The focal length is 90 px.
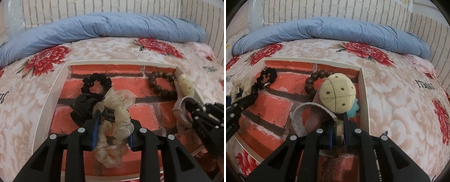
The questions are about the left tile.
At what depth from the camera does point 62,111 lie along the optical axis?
16.2 cm

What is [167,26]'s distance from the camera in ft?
1.532

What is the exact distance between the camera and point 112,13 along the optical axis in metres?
0.491

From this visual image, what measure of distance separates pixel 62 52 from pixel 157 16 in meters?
0.753

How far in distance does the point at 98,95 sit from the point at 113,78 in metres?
0.083

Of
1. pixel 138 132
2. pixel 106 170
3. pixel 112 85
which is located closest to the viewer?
pixel 138 132

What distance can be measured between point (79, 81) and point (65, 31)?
0.371 m

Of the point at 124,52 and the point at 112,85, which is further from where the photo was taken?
the point at 124,52

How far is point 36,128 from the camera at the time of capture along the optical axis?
3.98 inches

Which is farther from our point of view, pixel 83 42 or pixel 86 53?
pixel 83 42

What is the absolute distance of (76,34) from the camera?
41.2cm

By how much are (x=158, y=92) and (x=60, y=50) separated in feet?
1.424

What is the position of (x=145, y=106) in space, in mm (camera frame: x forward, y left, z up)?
(175, -65, -31)

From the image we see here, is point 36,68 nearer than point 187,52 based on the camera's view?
Yes

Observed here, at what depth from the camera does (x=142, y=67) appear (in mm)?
243

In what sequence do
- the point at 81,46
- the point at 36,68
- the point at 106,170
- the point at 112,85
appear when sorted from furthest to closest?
the point at 81,46 → the point at 36,68 → the point at 112,85 → the point at 106,170

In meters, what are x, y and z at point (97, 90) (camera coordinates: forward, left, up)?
(0.199, 0.031, 0.000)

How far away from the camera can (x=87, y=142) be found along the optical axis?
6.6 centimetres

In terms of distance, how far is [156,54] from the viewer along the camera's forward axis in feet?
1.083

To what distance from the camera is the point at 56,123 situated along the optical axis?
144 millimetres

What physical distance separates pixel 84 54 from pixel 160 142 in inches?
13.69

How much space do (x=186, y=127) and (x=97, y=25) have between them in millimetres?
543

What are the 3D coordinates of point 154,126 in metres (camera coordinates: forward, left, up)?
(0.148, -0.074, -0.062)
